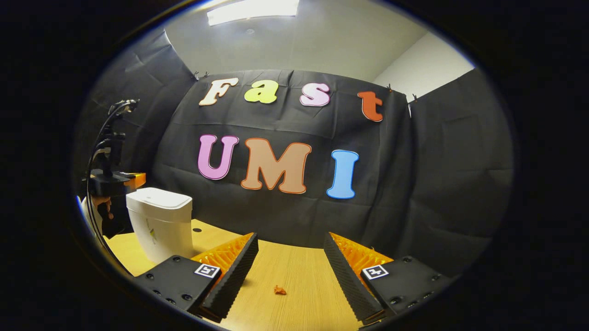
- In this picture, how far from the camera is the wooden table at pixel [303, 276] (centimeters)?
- 49.3 centimeters.
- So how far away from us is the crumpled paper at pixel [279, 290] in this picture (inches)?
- 14.9 inches.
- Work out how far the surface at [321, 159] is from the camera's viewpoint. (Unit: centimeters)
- 81.2 centimeters.
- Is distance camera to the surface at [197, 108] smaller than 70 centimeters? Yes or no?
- No.
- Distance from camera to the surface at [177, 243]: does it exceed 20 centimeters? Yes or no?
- Yes.
